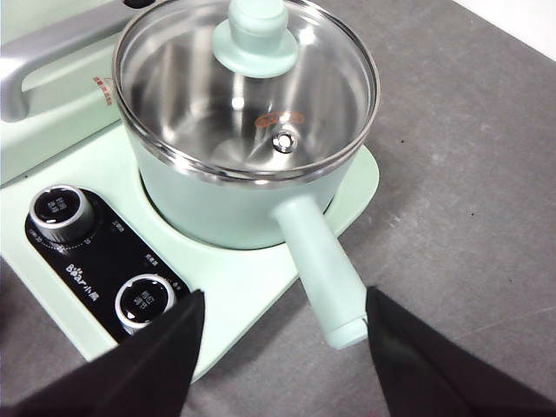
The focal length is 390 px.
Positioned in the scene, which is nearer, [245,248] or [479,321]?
[245,248]

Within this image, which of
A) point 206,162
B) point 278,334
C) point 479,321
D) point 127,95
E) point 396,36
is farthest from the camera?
point 396,36

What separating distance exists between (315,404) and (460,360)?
23.2cm

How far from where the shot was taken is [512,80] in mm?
504

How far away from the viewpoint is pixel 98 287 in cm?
24.5

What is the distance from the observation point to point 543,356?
325mm

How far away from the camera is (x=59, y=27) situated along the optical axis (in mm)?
253

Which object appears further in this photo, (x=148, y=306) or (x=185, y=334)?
(x=148, y=306)

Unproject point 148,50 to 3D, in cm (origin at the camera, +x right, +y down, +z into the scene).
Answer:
(-8.5, -9.7, 24.4)

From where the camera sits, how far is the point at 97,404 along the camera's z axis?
6.7cm

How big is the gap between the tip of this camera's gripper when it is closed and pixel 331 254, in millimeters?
90

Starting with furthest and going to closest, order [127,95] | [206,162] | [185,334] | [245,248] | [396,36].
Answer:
[396,36], [245,248], [127,95], [206,162], [185,334]

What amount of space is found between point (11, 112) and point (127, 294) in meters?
0.142

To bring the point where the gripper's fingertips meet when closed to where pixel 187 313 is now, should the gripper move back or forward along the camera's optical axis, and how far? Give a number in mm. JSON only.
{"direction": "back", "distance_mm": 20}

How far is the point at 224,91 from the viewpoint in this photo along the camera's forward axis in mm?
246

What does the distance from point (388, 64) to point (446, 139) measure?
12.3 cm

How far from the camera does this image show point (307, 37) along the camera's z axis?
0.843 ft

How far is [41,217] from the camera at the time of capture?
242mm

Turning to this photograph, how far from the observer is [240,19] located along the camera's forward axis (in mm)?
202

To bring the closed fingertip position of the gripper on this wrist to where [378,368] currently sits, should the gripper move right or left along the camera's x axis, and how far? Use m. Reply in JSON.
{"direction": "right", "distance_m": 0.025}

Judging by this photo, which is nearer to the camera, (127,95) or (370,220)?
(127,95)

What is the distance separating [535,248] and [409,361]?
1.183 feet

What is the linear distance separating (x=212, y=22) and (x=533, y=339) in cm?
35.6

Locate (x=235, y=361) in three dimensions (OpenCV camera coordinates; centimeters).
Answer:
(-3.6, 11.4, 28.9)

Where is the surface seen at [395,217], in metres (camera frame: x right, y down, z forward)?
(0.105, 0.010, 0.373)

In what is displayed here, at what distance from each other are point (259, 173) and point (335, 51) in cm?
11.1

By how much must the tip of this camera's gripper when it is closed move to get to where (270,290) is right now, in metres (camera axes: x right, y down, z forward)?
(-0.011, 0.026, 0.139)
